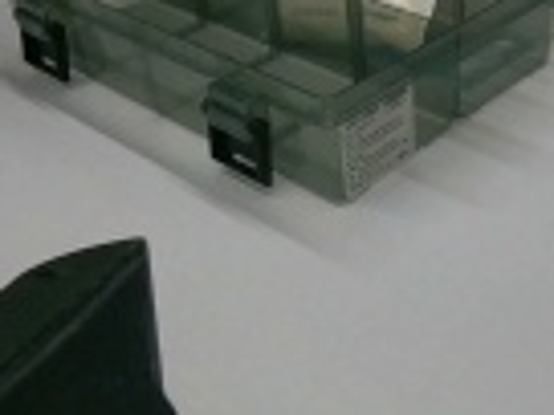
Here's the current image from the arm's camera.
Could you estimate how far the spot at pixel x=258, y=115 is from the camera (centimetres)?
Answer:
It's roughly 28.9 cm from the lens.
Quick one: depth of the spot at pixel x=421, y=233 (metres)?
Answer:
0.277 m or so.
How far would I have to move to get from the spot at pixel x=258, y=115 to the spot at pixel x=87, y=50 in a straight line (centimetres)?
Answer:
Around 11.1 cm.
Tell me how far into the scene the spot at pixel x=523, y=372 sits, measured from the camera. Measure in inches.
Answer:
It's 8.9 in away.
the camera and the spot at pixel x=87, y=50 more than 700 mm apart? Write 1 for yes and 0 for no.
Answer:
0
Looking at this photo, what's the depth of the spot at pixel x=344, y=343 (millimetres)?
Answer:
Estimated at 244 mm.
